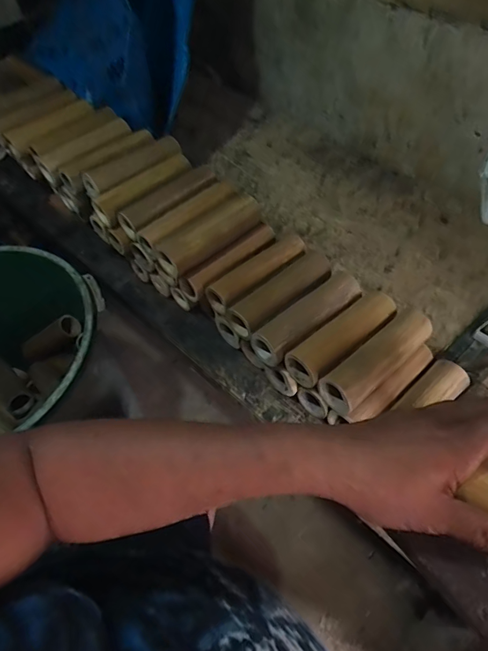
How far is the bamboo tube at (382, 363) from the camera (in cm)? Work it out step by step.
Endpoints: (327, 404), (423, 313)
Physical size ~ 17.7 cm
Size in the image = sqrt((423 - 327)**2 + (404 - 313)**2) = 132 px
Focal length ~ 410 px
Distance from the camera = focal length * physical size / size in the image = 410 * 17.7 / 132 = 55.0 cm
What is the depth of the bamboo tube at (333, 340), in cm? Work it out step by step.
Endpoints: (292, 378), (384, 294)
Physical size ~ 17.6 cm
Size in the image = sqrt((384 - 292)**2 + (378 - 294)**2) = 125 px
Distance from the camera = focal length * physical size / size in the image = 410 * 17.6 / 125 = 57.7 cm
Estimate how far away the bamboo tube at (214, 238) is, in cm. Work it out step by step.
Endpoints: (160, 267), (258, 205)
Physical size ~ 18.0 cm
Size in the image = sqrt((258 - 160)**2 + (267 - 205)**2) = 116 px
Distance from the camera = focal length * physical size / size in the image = 410 * 18.0 / 116 = 63.6 cm
